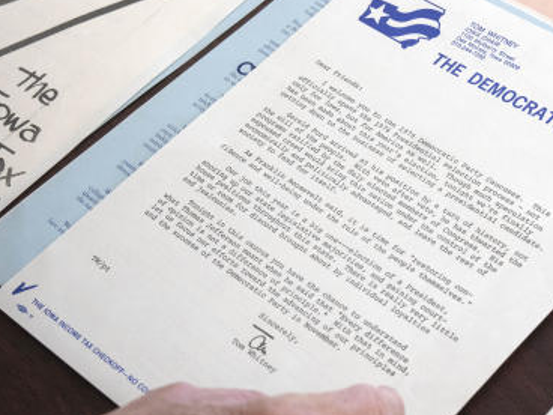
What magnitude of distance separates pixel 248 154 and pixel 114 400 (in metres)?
0.18

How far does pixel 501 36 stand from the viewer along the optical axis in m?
0.66

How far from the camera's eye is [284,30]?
2.33 ft

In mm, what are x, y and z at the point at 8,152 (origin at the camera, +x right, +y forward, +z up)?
(-184, 704, 39)

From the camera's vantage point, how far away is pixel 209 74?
0.70 metres

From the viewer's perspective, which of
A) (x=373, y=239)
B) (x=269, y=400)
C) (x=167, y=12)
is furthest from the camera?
(x=167, y=12)

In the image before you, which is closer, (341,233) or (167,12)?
(341,233)

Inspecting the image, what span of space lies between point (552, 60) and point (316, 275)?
22 cm

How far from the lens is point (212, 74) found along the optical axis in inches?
27.7

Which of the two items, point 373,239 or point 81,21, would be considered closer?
point 373,239

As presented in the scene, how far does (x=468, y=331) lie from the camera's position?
1.80 ft

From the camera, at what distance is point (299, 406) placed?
0.50m

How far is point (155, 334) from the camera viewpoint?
60 cm

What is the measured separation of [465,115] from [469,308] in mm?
143

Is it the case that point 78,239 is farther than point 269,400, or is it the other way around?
point 78,239

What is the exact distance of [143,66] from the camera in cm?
72

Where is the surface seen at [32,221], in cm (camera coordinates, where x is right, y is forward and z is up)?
(-16, 67, -1)

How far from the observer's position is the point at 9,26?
2.51 feet

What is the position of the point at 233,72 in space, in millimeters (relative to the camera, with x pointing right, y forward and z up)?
(-30, 698, 98)

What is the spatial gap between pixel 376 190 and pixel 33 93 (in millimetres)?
275

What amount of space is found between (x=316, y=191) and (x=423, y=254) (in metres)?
0.09

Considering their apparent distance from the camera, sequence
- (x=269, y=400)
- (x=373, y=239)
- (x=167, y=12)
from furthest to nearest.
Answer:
(x=167, y=12), (x=373, y=239), (x=269, y=400)

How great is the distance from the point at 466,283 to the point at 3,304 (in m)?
0.29
